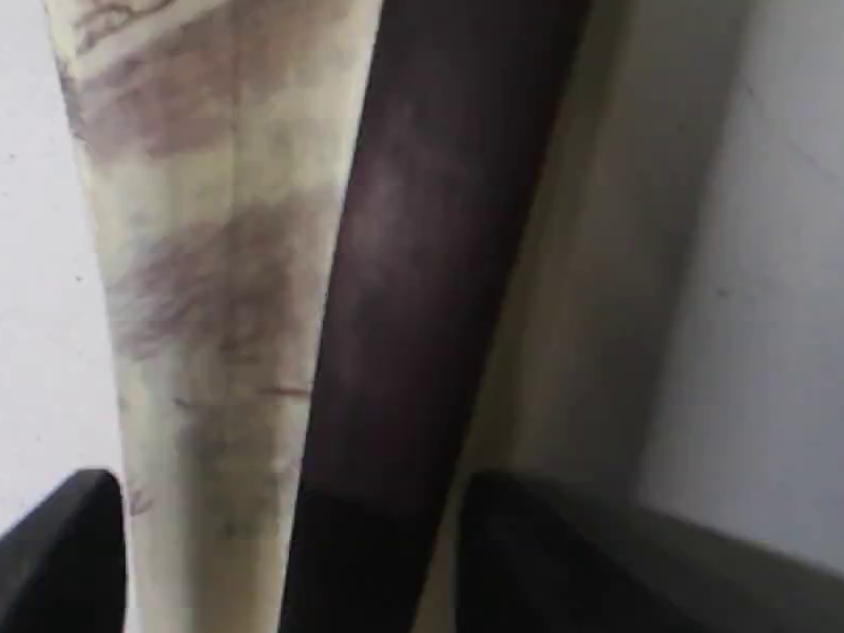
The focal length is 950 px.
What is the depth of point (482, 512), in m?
0.105
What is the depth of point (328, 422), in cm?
10.5
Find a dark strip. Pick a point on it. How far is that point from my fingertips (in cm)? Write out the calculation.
Where the fingertips would meet: pixel (288, 541), depth: about 12.1 cm
Dark strip: pixel (475, 48), depth: about 8.8 cm
Ahead = object depth - fingertip depth = 8.8 - 12.1 = -3.3 cm
Right of the fingertips: about 1.7 cm
Down from the fingertips: about -5.3 cm
Distance = sqrt(ahead^2 + right^2 + down^2) = sqrt((-3.3)^2 + 1.7^2 + (-5.3)^2) = 6.5 cm
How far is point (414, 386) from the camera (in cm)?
9.9
